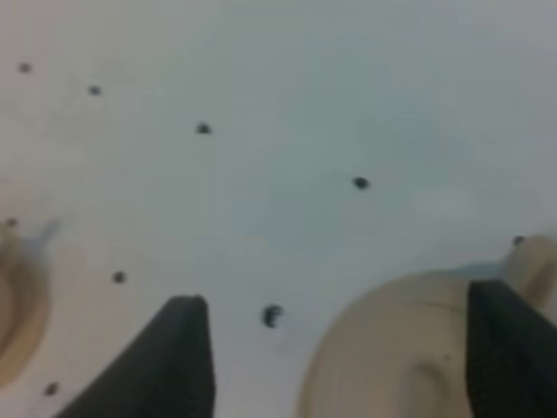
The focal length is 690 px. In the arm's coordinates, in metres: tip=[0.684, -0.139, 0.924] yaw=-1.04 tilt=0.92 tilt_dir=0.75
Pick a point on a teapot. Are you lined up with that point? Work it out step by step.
Teapot: pixel (395, 360)
Spot straight below the gripper: (395, 405)
Offset right in the image ≈ 0.000 m
Offset up in the image ≈ 0.013 m
Image right, in the arm's axes = (cos(yaw), sin(yaw)) = (cos(-1.04), sin(-1.04)) = (0.506, -0.862)
Image up, in the arm's axes = (-sin(yaw), cos(yaw)) = (0.862, 0.506)
Move = offset right × image right + offset up × image up = 0.000 × (0.506, -0.862) + 0.013 × (0.862, 0.506) = (0.011, 0.007) m
Goal = tip + move = (0.684, -0.139) + (0.011, 0.007) = (0.695, -0.132) m
Length of the move = √(0.011² + 0.007²) = 0.013 m
Lined up (within 0.02 m)? 0.013 < 0.02, so yes
